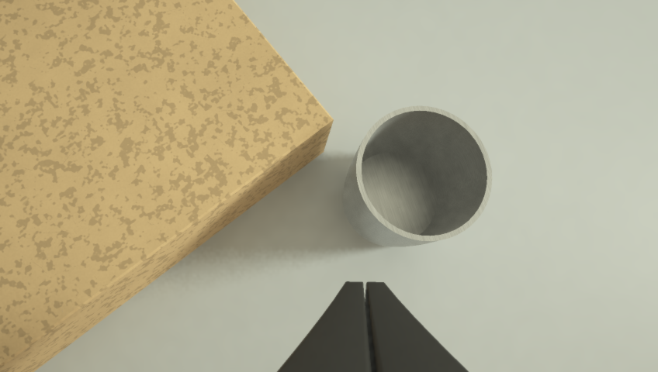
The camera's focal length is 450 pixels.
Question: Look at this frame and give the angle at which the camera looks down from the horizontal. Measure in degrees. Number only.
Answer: 77

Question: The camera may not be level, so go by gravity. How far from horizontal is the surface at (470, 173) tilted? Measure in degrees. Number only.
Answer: 89

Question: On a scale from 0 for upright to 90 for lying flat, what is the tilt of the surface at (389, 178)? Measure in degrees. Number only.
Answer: 90

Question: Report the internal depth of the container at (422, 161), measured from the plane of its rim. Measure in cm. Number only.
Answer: 5.4

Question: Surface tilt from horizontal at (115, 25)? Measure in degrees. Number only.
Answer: 0

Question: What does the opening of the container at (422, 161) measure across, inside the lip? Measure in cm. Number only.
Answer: 5.1

